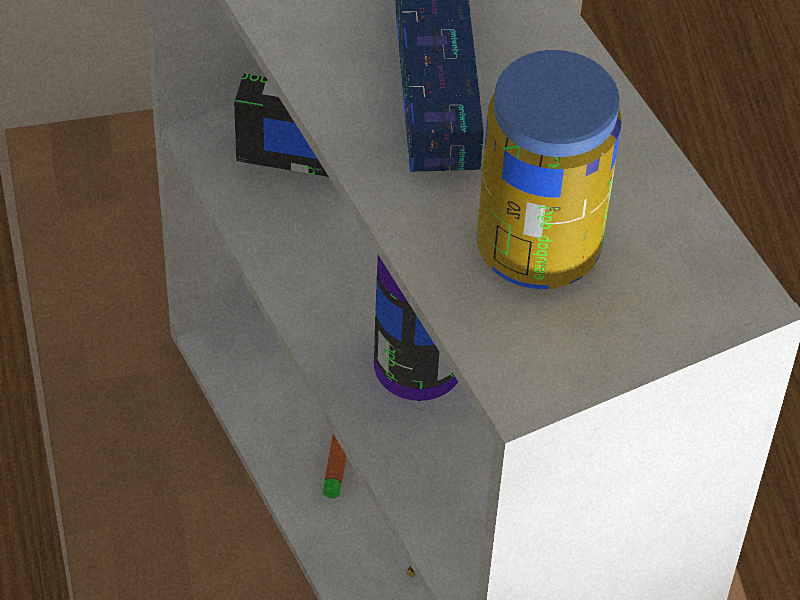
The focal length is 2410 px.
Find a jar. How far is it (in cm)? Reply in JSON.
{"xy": [548, 168], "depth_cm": 133.4}
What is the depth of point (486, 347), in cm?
140.4
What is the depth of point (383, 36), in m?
1.547
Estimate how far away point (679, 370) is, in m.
1.398
